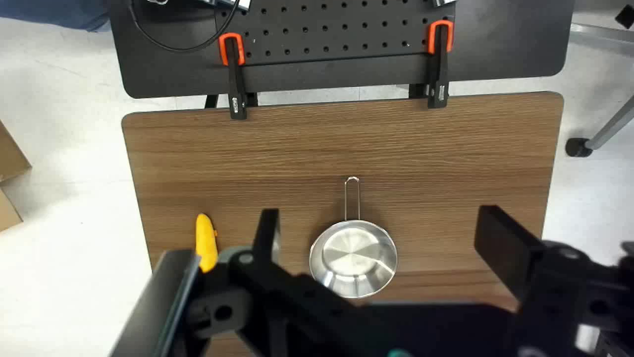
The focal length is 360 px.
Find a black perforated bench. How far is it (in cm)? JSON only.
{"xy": [337, 39], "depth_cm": 46.6}
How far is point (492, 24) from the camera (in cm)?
46.6
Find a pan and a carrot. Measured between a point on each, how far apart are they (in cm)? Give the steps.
Pan: pixel (352, 255), depth: about 58.2 cm
Carrot: pixel (204, 239), depth: about 53.5 cm
Gap across the image: about 22.5 cm
Depth gap = 58.2 - 53.5 = 4.7 cm
Straight-line distance = sqrt(gap across the image^2 + depth gap^2) = sqrt(22.5^2 + 4.7^2) = 23.0 cm
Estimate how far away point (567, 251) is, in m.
0.119
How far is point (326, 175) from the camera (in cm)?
54.1
